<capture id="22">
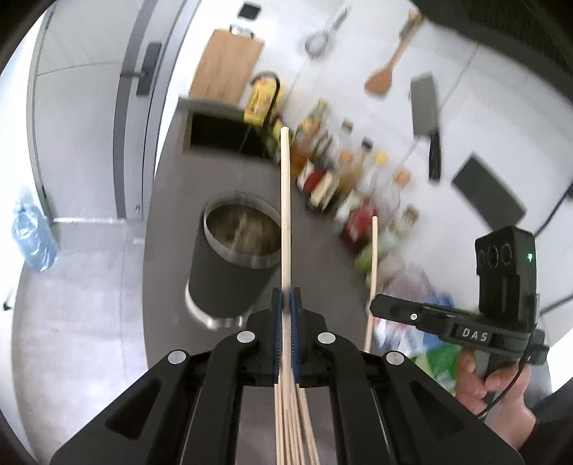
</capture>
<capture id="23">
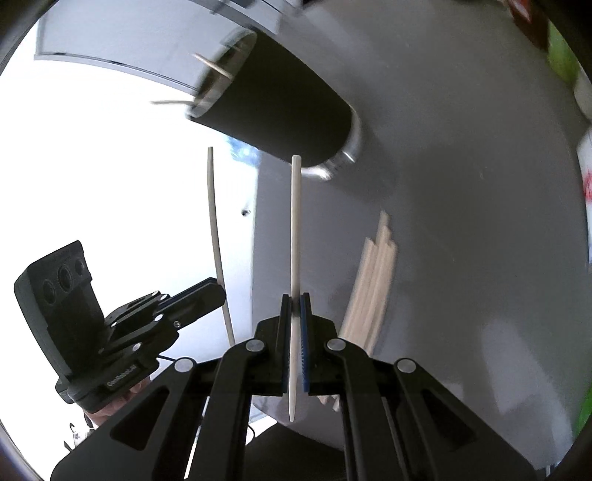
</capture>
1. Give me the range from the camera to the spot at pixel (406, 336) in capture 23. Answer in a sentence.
It's roughly 0.176 m from the lens.
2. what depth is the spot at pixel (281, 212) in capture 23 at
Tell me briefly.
About 0.301 m.
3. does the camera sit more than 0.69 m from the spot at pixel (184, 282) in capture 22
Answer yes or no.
no
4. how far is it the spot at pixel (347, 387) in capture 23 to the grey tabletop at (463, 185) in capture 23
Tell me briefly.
Straight line: 0.187 m.
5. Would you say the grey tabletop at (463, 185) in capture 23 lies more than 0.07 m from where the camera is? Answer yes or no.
yes
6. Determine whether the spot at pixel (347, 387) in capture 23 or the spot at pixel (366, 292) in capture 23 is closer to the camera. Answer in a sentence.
The spot at pixel (347, 387) in capture 23 is closest.
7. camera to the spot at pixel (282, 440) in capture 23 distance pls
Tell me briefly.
About 0.234 m from the camera.
